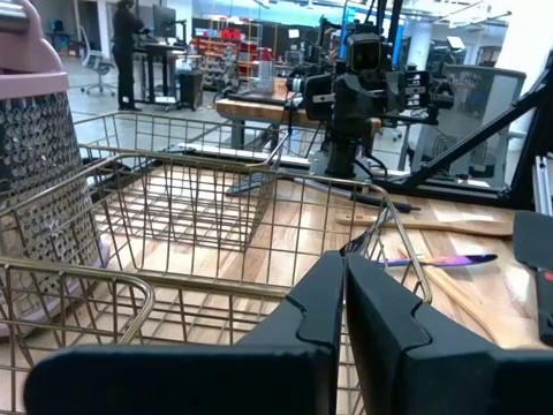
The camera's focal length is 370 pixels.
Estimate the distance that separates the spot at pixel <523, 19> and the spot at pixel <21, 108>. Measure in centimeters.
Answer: 395.6 centimeters
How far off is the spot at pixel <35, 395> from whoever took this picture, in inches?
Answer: 1.5 inches
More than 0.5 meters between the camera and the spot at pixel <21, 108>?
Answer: nope
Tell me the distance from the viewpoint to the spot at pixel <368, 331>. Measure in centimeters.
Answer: 8.0 centimeters
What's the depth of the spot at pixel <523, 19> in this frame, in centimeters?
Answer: 305.9 centimeters
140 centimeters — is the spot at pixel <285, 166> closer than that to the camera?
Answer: yep
